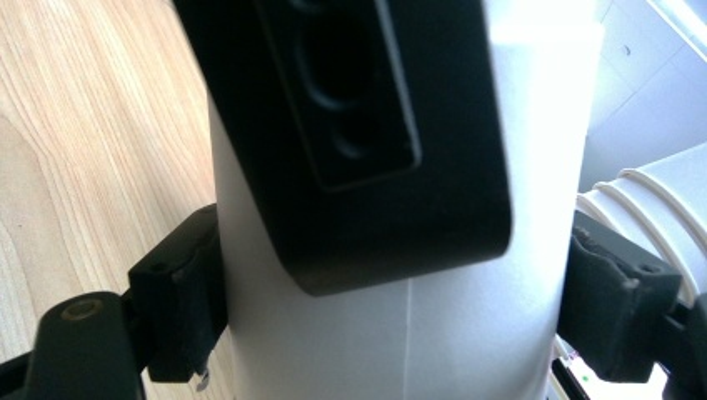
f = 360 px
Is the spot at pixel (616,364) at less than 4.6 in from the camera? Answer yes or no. Yes
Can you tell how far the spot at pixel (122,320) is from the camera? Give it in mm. The spot at pixel (122,320) sits about 60 mm away.
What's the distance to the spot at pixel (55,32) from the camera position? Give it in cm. Around 24.6 cm.
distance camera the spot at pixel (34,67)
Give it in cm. Depth: 21.4 cm.
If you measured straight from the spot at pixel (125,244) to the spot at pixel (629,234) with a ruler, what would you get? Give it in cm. About 27.7 cm apart.
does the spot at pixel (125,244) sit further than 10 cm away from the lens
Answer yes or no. Yes
